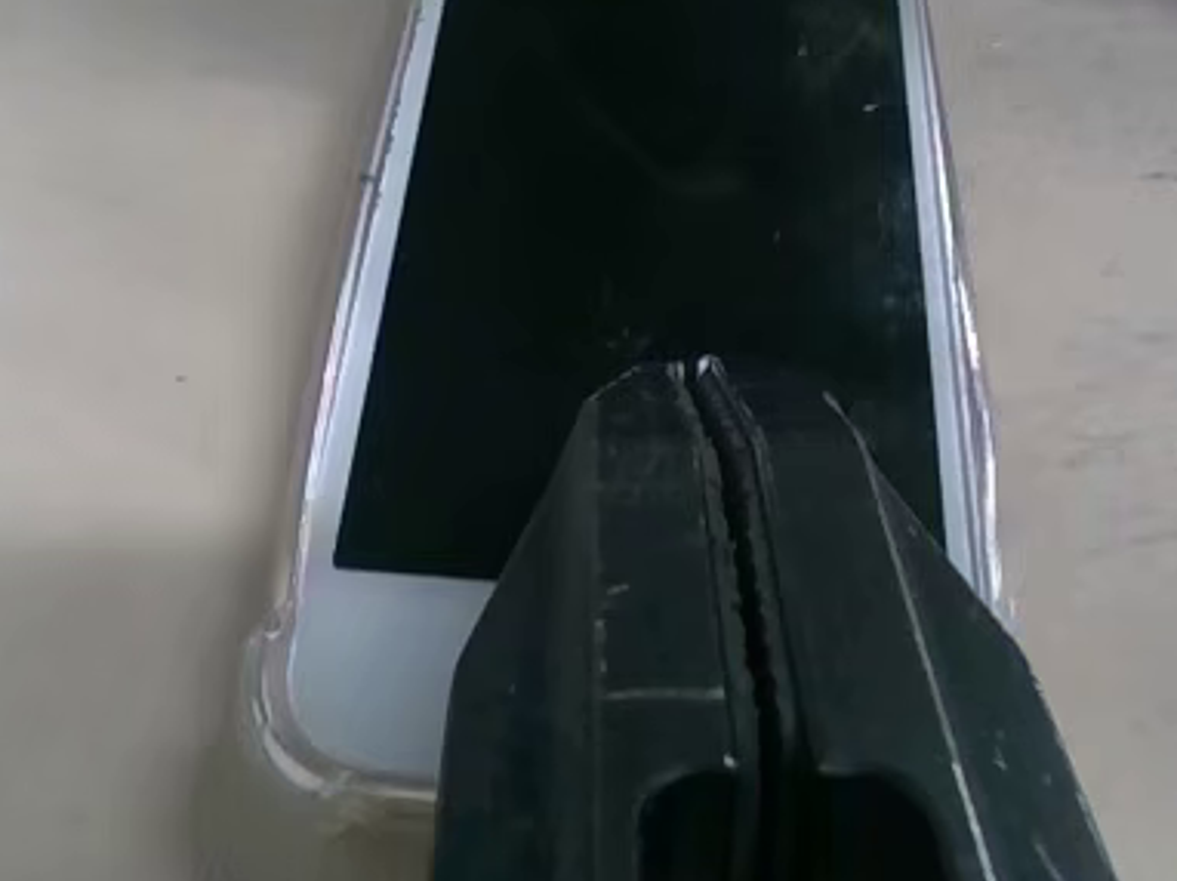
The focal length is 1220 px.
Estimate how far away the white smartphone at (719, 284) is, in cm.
12.4
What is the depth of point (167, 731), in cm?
10.0
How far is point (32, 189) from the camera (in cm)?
13.3
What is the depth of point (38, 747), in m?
0.10
